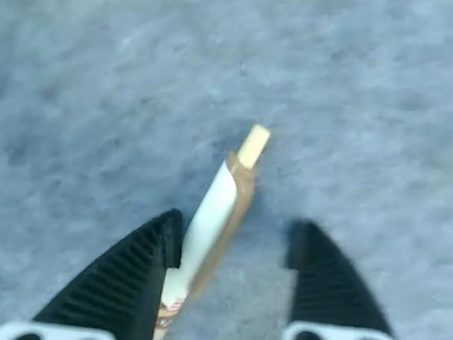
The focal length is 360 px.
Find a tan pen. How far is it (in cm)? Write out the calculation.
Location: (217, 202)
Endpoints: (189, 226), (226, 246)
Apparent span = √((226 − 189)² + (246 − 226)²) = 42 px
True span ≈ 1.4 cm
Depth = focal length × true span ÷ apparent span = 360 × 1.4 ÷ 42 = 12.0 cm
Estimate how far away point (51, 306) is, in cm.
8.4
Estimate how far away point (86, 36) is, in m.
0.101
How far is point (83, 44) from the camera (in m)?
0.102
